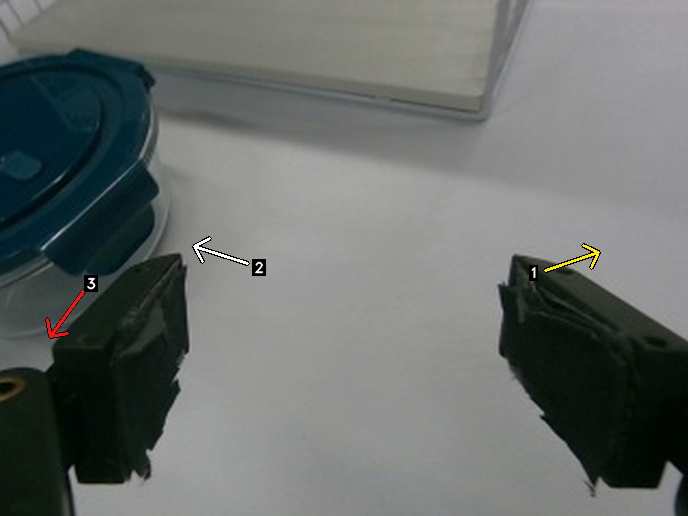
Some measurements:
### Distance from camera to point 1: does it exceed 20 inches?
Nope

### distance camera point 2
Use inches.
9.2 inches

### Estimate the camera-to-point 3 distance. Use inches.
8.3 inches

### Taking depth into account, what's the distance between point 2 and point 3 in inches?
3.2 inches

